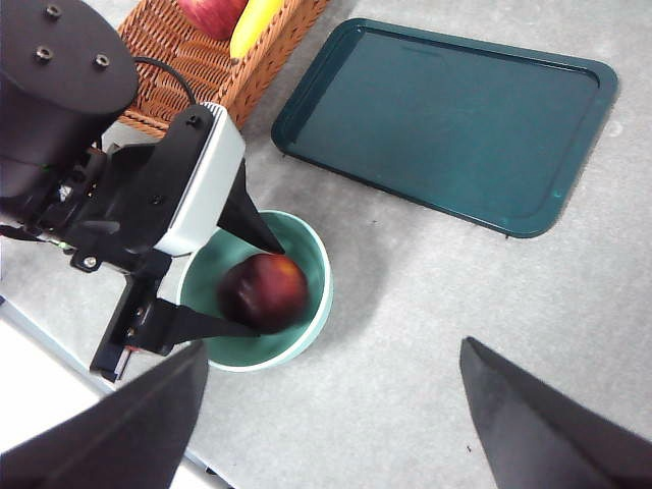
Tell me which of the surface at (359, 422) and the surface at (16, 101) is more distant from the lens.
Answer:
The surface at (359, 422)
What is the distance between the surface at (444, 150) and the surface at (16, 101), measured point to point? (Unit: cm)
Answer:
30.5 cm
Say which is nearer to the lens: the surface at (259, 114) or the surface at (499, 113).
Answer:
The surface at (499, 113)
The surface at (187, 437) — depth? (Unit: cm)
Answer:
10.9 cm
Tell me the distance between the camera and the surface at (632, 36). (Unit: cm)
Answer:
37.6 cm
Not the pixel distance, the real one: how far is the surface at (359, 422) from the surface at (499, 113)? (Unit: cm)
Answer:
26.8 cm
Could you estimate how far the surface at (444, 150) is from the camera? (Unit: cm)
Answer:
38.4 cm
